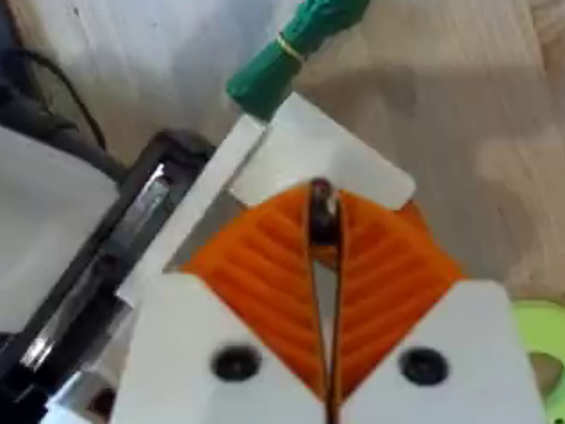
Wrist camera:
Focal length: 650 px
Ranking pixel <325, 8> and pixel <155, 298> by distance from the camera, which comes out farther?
In this photo, of pixel <325, 8> and pixel <155, 298>, the more distant one is pixel <325, 8>.
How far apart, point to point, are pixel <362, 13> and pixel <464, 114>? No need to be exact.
The vector from pixel <362, 13> to pixel <464, 114> has a length of 83 mm.
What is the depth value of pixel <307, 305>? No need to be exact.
From where the picture was taken, pixel <307, 305> is about 163 mm away.
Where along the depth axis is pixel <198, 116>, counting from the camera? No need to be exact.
Pixel <198, 116> has a depth from the camera of 399 mm.
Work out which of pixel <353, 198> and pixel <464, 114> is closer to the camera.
Measured from the camera, the closer of pixel <353, 198> and pixel <464, 114> is pixel <353, 198>.
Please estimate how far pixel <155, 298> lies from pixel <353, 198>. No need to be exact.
Going straight from pixel <155, 298> to pixel <353, 198> covers 63 mm.
